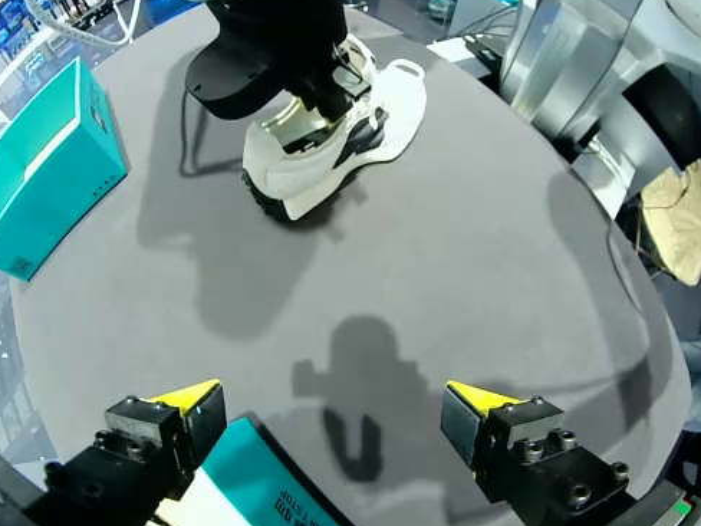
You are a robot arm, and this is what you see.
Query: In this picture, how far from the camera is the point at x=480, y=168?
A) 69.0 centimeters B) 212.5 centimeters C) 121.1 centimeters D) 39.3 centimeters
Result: D) 39.3 centimeters
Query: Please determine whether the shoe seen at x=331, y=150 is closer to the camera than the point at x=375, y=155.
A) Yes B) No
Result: A) Yes
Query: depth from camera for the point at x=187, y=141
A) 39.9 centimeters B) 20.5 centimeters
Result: A) 39.9 centimeters
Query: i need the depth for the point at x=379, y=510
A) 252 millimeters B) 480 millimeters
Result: A) 252 millimeters
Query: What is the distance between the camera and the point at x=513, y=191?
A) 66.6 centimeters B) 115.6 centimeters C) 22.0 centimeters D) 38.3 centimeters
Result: D) 38.3 centimeters
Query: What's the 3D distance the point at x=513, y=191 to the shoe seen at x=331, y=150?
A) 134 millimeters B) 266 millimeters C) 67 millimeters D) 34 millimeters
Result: B) 266 millimeters
